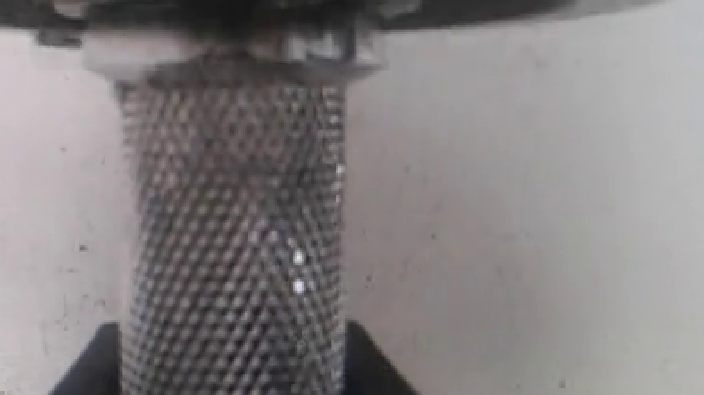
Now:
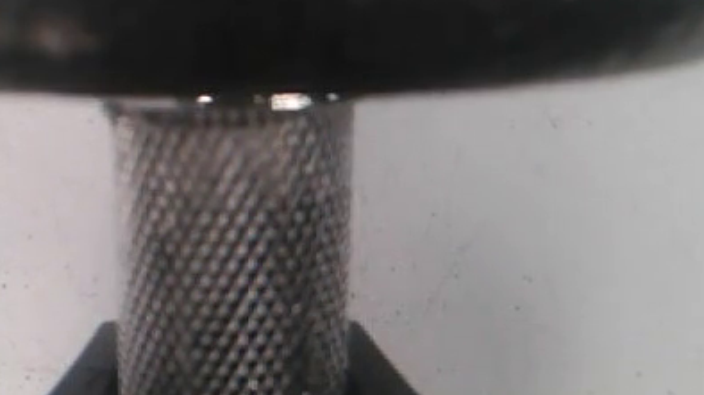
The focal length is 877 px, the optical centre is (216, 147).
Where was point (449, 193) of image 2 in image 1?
[430, 142]
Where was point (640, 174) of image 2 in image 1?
[644, 114]
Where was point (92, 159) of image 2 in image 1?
[25, 114]
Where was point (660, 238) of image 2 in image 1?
[666, 186]
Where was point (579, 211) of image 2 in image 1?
[576, 158]
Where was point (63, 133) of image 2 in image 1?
out of view
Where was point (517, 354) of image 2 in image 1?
[507, 320]
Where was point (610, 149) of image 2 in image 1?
[610, 87]
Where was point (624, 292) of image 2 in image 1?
[626, 247]
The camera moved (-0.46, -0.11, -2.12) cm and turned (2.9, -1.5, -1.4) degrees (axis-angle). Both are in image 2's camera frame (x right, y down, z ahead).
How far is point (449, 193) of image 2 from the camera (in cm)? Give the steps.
Same point in image 1: (430, 142)
Lens distortion: small
Without the rotation = (430, 142) rotated by (-2.9, 1.5, 1.4) degrees = (454, 192)
Disparity in x = 454 - 449 = 5 px, too small to triangulate
Estimated depth ~ 17.2 cm
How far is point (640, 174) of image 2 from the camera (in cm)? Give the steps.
Same point in image 1: (644, 114)
Lens distortion: small
Without the rotation = (644, 114) rotated by (-2.9, 1.5, 1.4) degrees = (673, 169)
Disparity in x = 673 - 640 = 33 px
Pixels from centre = 673 - 216 = 457 px
Depth = (focal length * move right - pixels from centre * move ahead) / disparity = (877 * (-0.46) - 457 * (-2.12)) / 33 = (-403.42 - (-968.84)) / 33 = 565.42 / 33 = 17.1 cm
